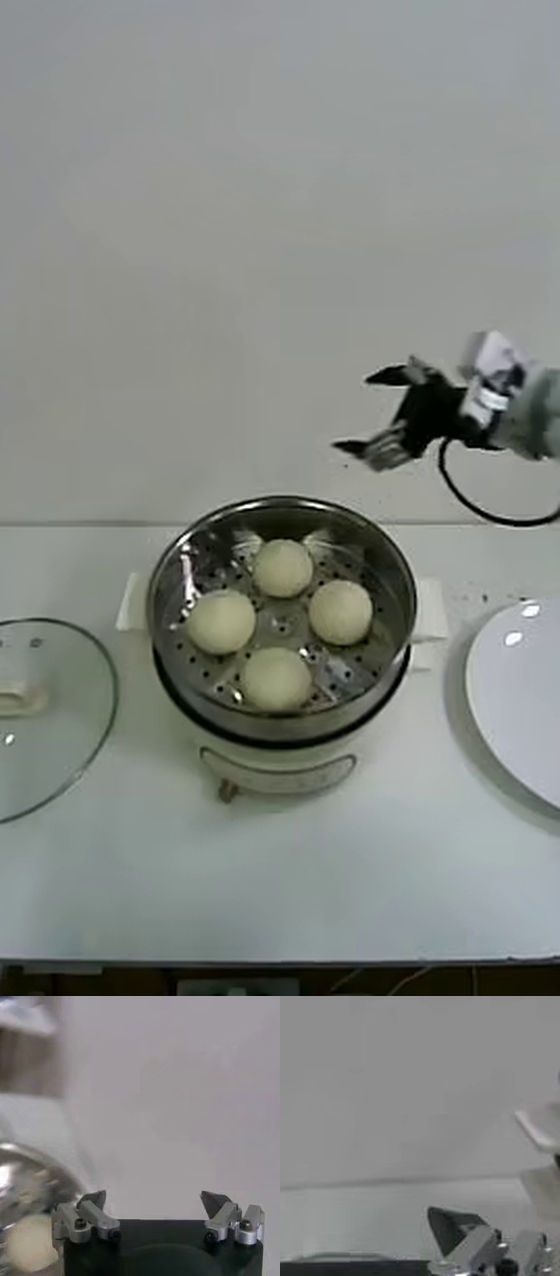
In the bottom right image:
What's the straight distance from the spot at (471,1186) over to the spot at (290,1251) (cm)?
=> about 29 cm
20 cm — is the spot at (541,1189) closer than that to the camera? Yes or no?
=> no
What's the z-distance of the spot at (471,1186) from the camera (cm)?
=> about 74 cm
From the camera, how far is the spot at (476,1184) (cm)?
=> about 74 cm
Where along the depth axis is the spot at (282,1221), counting from the camera (cm)?
=> about 65 cm
Where along the depth axis is the spot at (349,1230), counting from the camera (cm)?
=> about 63 cm
Give me the range from the camera to the spot at (492,1059). (in cm)
=> about 71 cm
